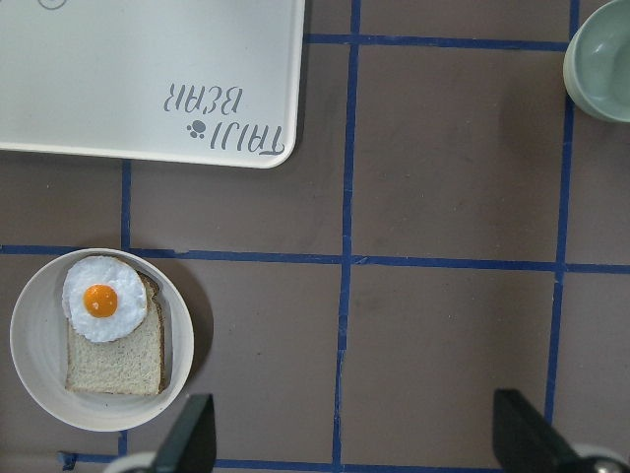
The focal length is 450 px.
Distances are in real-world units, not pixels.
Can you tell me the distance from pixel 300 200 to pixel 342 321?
144mm

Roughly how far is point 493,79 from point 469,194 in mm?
128

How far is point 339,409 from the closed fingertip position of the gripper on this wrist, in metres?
0.387

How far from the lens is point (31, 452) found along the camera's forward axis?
1.726 ft

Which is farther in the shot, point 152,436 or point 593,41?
point 152,436

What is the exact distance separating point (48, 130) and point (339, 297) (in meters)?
0.370

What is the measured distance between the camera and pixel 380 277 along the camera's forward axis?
511 millimetres

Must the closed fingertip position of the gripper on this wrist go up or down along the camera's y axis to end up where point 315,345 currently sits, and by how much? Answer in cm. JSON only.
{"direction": "down", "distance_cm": 6.7}

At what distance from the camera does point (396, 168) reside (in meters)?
0.503

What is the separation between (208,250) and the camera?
50.9 centimetres

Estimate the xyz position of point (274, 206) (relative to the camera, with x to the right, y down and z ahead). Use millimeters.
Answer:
(-52, -30, 506)

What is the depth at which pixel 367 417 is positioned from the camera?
1.708 feet

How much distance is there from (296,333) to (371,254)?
0.123m

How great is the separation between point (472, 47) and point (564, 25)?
10.3 centimetres

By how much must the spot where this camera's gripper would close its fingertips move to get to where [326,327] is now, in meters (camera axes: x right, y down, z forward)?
(-0.005, 0.046, 0.354)

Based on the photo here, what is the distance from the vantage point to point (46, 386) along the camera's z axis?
1.654ft

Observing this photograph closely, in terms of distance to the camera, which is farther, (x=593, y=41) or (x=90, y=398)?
(x=90, y=398)

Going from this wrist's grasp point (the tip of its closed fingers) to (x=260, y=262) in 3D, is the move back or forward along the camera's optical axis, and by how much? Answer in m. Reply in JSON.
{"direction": "forward", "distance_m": 0.350}

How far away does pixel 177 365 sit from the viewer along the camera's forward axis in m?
0.509

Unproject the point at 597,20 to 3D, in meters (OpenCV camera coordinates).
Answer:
(0.278, -0.214, 0.454)

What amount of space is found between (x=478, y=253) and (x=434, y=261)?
5.0 centimetres

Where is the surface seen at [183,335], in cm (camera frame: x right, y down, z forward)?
(-15.2, 11.3, 50.5)

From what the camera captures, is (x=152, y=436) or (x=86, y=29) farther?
(x=152, y=436)

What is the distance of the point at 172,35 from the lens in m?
0.493

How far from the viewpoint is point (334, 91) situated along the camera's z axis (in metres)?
0.498
